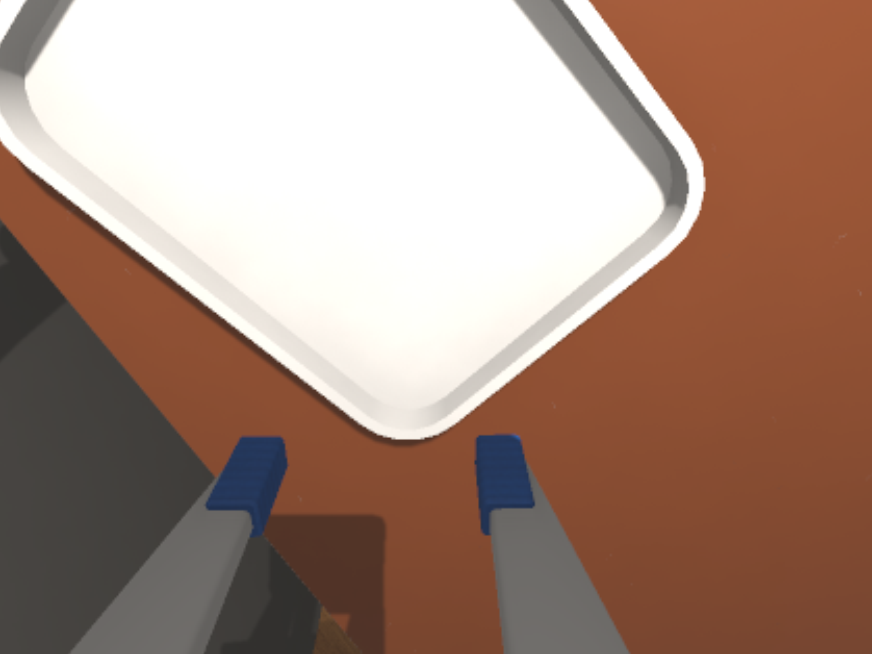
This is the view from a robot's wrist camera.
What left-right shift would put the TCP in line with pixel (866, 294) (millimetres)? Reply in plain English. It's 278 mm right.
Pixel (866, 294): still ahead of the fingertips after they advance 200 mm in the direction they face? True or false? True.
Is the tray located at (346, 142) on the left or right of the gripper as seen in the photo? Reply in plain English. Left.
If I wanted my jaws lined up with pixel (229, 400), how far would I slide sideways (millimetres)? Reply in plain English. For pixel (229, 400): 131 mm left.
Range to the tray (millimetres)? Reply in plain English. The tray sits about 296 mm away.
